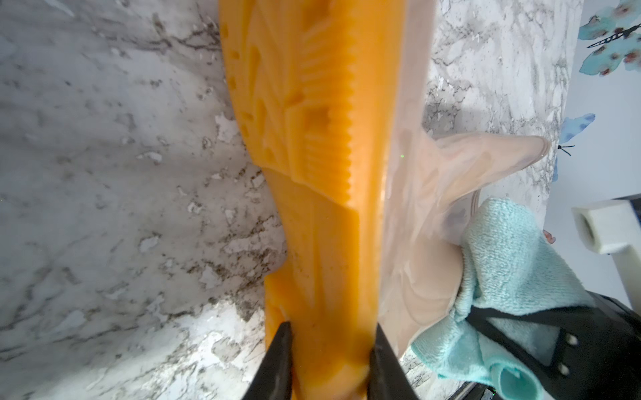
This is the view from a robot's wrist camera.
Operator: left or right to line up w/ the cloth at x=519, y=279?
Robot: Right.
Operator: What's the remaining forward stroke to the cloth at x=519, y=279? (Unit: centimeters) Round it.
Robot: 7 cm.
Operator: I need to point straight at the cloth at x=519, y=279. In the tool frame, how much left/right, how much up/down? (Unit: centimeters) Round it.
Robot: Right 15 cm, down 4 cm.
